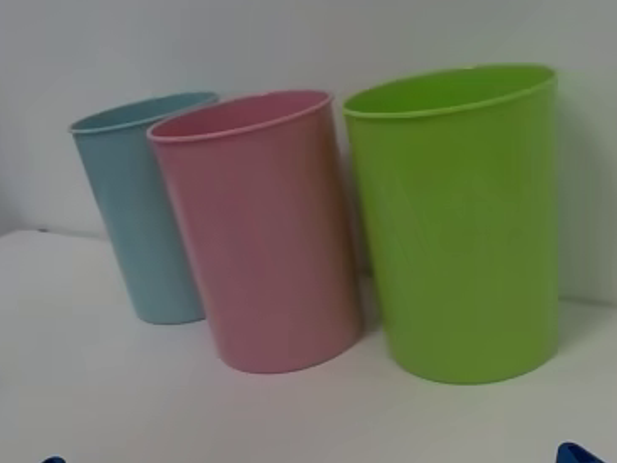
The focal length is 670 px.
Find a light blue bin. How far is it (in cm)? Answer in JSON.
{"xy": [130, 194], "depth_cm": 64.9}
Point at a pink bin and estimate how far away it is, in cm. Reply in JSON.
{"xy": [260, 207], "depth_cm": 51.7}
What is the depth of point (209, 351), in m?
0.66
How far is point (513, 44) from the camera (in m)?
0.51
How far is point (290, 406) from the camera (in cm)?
55.3
